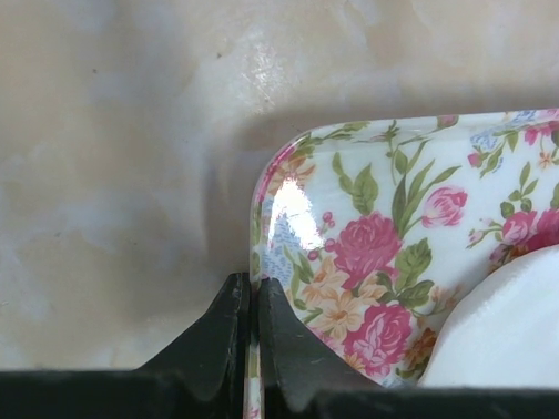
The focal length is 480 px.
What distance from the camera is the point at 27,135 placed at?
115 millimetres

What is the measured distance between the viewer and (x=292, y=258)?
0.511ft

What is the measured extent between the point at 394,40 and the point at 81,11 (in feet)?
0.294

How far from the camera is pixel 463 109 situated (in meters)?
0.167

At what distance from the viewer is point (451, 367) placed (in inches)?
7.50

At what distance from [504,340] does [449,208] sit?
2.55 inches

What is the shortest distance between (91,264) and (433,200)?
0.116 m

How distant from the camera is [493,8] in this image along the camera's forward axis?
16.2 cm

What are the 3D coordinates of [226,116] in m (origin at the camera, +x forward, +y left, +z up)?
(0.134, 0.015, 0.026)

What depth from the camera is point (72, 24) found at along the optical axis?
11.2cm

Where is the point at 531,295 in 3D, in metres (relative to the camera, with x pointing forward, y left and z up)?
(0.196, -0.101, -0.035)

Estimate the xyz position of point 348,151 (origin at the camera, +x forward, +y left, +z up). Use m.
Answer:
(0.152, -0.021, 0.018)

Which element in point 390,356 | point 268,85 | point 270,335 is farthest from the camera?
point 390,356

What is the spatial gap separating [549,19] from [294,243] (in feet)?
0.389

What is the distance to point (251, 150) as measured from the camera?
0.140 metres

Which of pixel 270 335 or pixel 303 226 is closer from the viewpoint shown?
pixel 270 335

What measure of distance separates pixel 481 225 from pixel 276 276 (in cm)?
8.5

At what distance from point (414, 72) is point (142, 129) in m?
0.087

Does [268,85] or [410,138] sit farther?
[410,138]

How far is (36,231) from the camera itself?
122mm

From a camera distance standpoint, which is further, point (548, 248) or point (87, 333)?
point (548, 248)

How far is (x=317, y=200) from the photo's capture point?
153 millimetres

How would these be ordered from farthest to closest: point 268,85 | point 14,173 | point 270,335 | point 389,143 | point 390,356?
point 390,356 → point 389,143 → point 268,85 → point 14,173 → point 270,335
